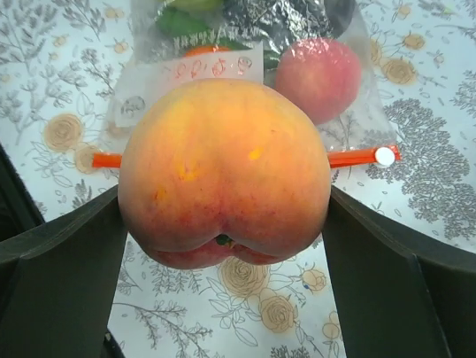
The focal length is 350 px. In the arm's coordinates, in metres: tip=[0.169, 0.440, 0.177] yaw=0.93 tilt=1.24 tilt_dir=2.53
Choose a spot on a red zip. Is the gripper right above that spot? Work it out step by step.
Red zip: at (352, 157)
Going straight down, the gripper lands at: (225, 193)
Gap right in the image: about 0.099 m
Gap up in the image: about 0.068 m
Image right, in the arm's axes = (cos(yaw), sin(yaw)) = (cos(0.93), sin(0.93)) = (0.598, 0.802)
Image up, in the arm's axes = (-sin(yaw), cos(yaw)) = (-0.802, 0.598)
Move = gap right * image right + gap up * image up = 0.099 * (0.598, 0.802) + 0.068 * (-0.802, 0.598) = (0.005, 0.120) m
Target = tip + move = (0.169, 0.440) + (0.005, 0.120) = (0.174, 0.560) m
Distance to move = sqrt(0.005^2 + 0.120^2) = 0.120 m
Lined up (within 0.02 m)? 0.120 >= 0.02, so no
